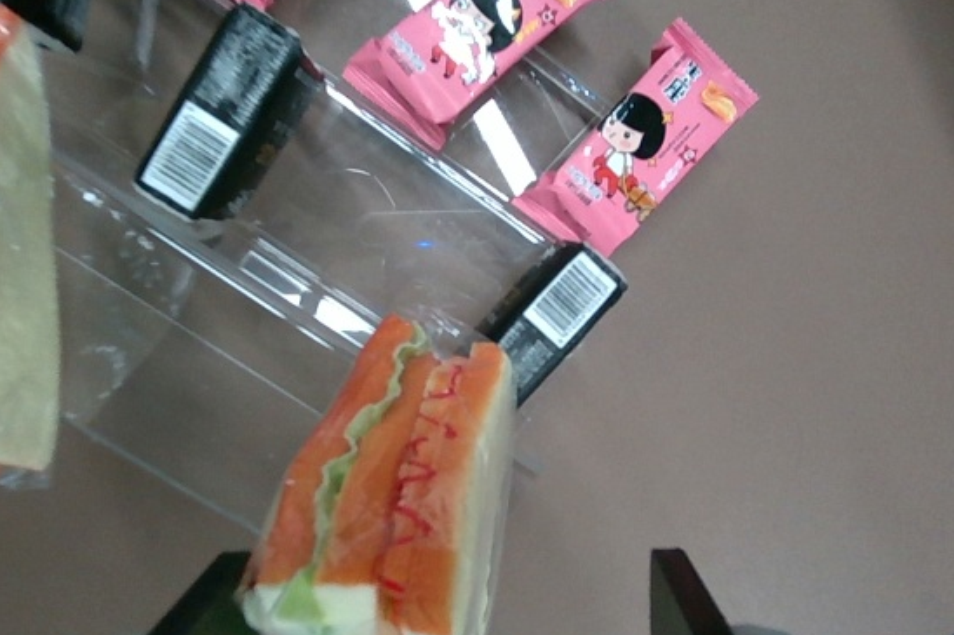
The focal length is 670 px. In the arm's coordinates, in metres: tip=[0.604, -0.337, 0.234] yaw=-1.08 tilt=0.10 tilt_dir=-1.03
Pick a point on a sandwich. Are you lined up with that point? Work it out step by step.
Sandwich: pixel (390, 533)
Where the gripper would land: (459, 556)
Error right in the picture ≈ -0.016 m
Error up in the picture ≈ 0.005 m
Picture right, in the arm's axes = (cos(yaw), sin(yaw)) = (cos(-1.08), sin(-1.08)) = (0.471, -0.882)
Picture up, in the arm's axes = (-sin(yaw), cos(yaw)) = (0.882, 0.471)
Move = error right × picture right + error up × picture up = -0.016 × (0.471, -0.882) + 0.005 × (0.882, 0.471) = (-0.003, 0.016) m
Target = tip + move = (0.604, -0.337) + (-0.003, 0.016) = (0.601, -0.321) m
Distance to move = √((-0.003)² + 0.016²) = 0.016 m
Lined up (within 0.02 m)? 0.016 < 0.02, so yes
